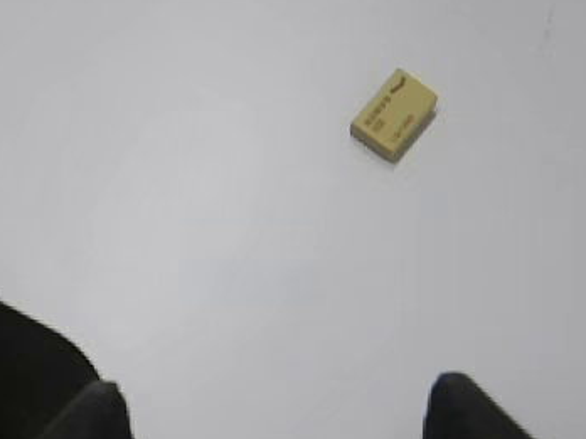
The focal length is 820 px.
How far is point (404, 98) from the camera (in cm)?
33.2
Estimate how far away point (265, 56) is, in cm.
34.9
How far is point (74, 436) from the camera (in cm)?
9.8
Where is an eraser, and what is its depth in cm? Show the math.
Location: (396, 116)
Opposite edges: (369, 149), (421, 83)
Size in the image = √((421 - 369)² + (149 - 83)²) = 84 px
Physical size ≈ 3.4 cm
Distance = focal length · physical size / size in the image = 820 · 3.4 / 84 = 33.2 cm
